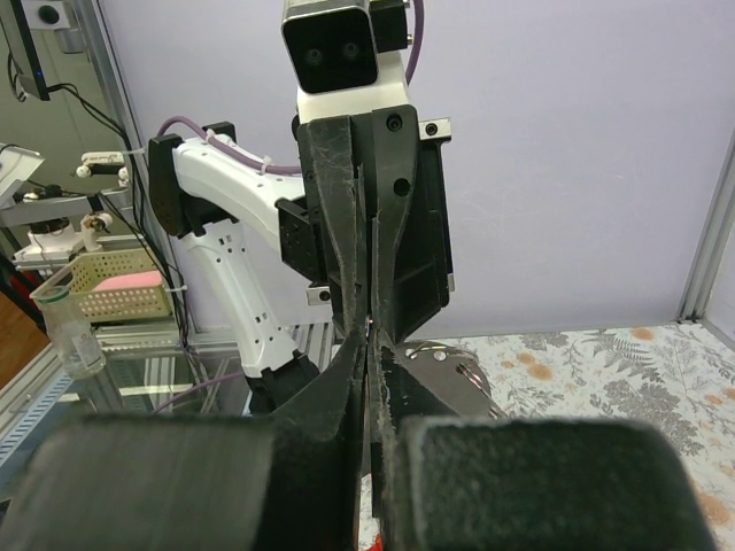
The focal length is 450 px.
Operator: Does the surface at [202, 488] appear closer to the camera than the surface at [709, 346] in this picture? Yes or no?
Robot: yes
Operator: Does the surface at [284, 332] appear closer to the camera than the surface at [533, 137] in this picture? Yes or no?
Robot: yes
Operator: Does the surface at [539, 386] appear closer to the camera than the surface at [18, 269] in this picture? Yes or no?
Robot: yes
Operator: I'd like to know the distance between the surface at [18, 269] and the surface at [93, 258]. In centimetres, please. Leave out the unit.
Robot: 33.3
